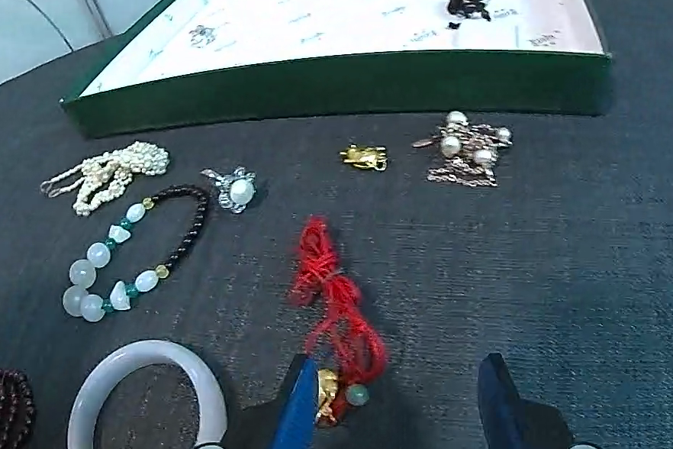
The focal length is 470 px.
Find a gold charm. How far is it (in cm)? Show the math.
Position in the image: (366, 159)
Opposite edges: (340, 154), (387, 159)
Size in the image = sqrt((387 - 340)^2 + (159 - 154)^2) = 47 px
True size ≈ 2.2 cm
Distance = focal length * true size / size in the image = 470 * 2.2 / 47 = 22.0 cm
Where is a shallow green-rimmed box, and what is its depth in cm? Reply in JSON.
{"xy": [345, 24], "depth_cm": 29.8}
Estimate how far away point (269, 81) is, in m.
0.219
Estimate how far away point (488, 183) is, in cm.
19.0
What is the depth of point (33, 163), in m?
0.275
